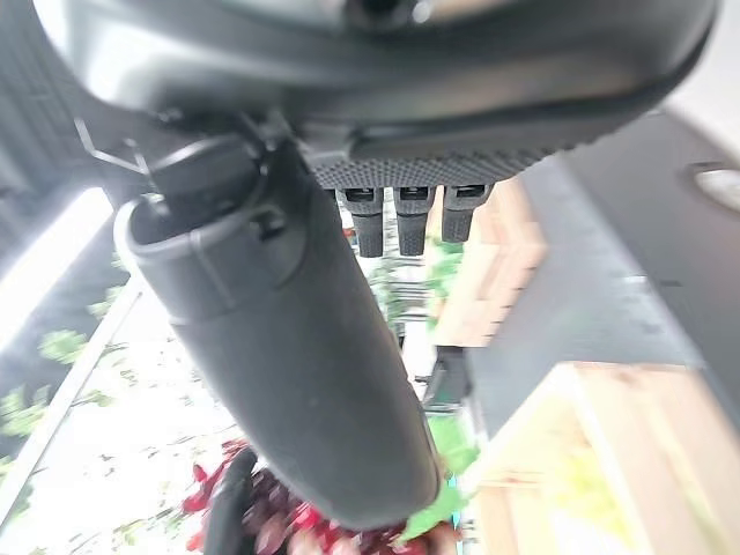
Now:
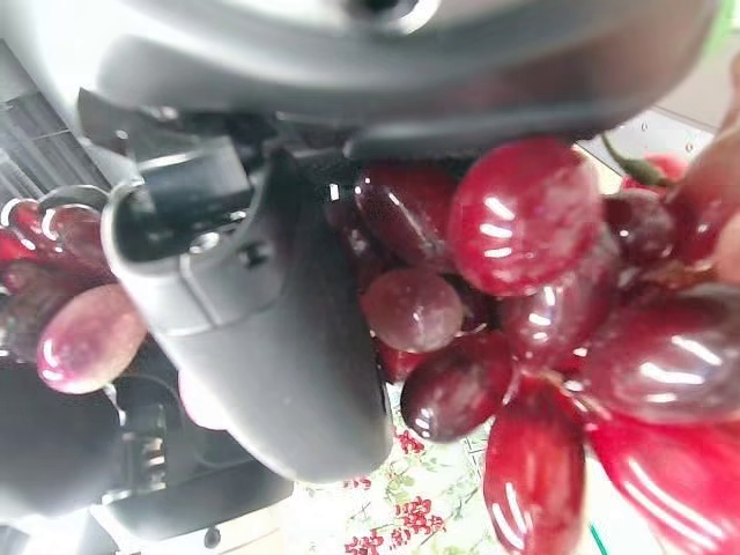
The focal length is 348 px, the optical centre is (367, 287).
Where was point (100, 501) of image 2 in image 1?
out of view
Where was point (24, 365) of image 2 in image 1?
out of view
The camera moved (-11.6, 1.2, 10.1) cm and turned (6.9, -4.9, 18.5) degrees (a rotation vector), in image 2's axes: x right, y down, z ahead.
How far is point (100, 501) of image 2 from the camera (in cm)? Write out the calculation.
Match in image 1: out of view, so can't triangulate
Depth by eye ≈ 10.2 cm
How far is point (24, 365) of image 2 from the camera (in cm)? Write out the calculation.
Match in image 1: out of view, so can't triangulate
Depth by eye ≈ 8.2 cm
